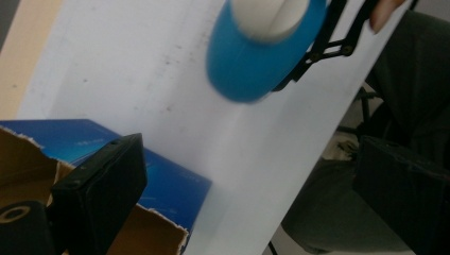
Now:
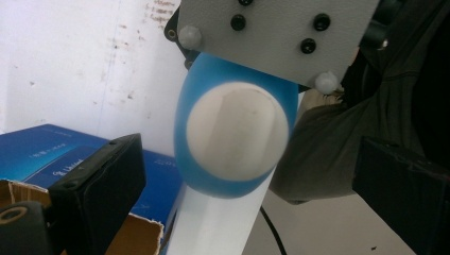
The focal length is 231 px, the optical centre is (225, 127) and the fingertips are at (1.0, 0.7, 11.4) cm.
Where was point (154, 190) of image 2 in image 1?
[180, 199]
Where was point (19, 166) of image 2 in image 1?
[67, 150]
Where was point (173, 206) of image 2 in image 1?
[197, 217]
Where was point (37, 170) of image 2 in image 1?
[81, 157]
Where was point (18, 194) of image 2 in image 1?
[60, 175]
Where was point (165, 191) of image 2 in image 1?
[190, 201]
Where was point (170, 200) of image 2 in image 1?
[195, 209]
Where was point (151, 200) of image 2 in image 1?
[178, 206]
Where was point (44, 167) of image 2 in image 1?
[86, 155]
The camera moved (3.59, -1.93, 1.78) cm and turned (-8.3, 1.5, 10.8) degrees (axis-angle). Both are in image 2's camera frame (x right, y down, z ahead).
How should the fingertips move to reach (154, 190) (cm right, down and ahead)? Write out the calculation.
In image 1: (180, 199)
Lens distortion: small
With the camera's turn undone = (180, 199) rotated by (8.3, -1.5, -10.8) degrees = (186, 171)
Shift in x = 186 - 154 = 32 px
Pixels from centre = 186 - 225 = -39 px
Depth = (focal length * move right - pixels from centre * move ahead) / shift = (231 * 3.59 - (-39) * 1.78) / 32 = (829.29 - (-69.42)) / 32 = 898.71 / 32 = 28.1 cm
Right of the camera = (x - centre x) * depth / focal length = (154 - 225) * 28.1 / 231 = -8.6 cm
Down from the camera = (y - centre y) * depth / focal length = (190 - 127) * 28.1 / 231 = 7.7 cm
Offset = (right, down, depth) - fingertips = (-8.6, 7.7, 28.1) - (1.0, 0.7, 11.4) = (-9.6, 7.0, 16.7) cm
Between the fingers? no
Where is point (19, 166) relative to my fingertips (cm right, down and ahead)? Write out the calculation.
In image 1: (67, 150)
Lens distortion: small
With the camera's turn undone = (67, 150) rotated by (8.3, -1.5, -10.8) degrees = (64, 147)
Shift in x = 64 - 19 = 45 px
Pixels from centre = 64 - 225 = -161 px
Depth = (focal length * move right - pixels from centre * move ahead) / shift = (231 * 3.59 - (-161) * 1.78) / 45 = (829.29 - (-286.58)) / 45 = 1115.87 / 45 = 24.8 cm
Right of the camera ≈ -22.3 cm
Down from the camera ≈ 4.2 cm
Offset = (right, down, depth) - fingertips = (-22.3, 4.2, 24.8) - (1.0, 0.7, 11.4) = (-23.3, 3.5, 13.4) cm
Between the fingers? no
